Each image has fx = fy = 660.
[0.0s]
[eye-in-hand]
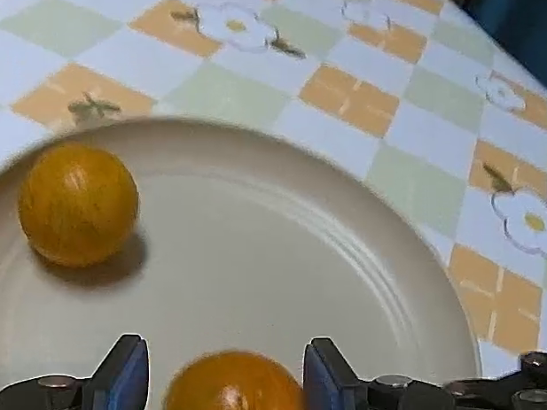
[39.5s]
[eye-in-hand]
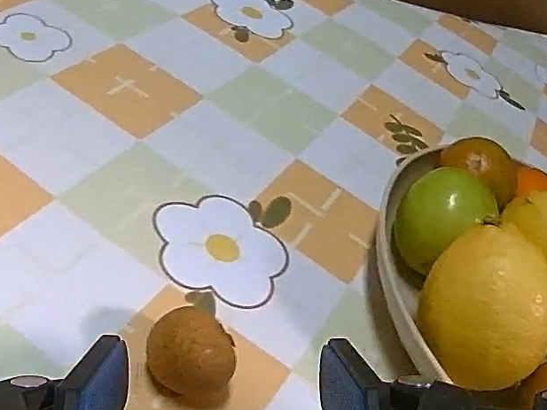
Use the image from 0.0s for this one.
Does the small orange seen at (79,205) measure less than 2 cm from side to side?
Nope
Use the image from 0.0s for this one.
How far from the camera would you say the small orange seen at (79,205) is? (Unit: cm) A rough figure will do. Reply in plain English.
It's 22 cm away.
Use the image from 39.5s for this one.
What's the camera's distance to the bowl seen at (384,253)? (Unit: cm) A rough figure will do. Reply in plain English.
Maybe 25 cm.
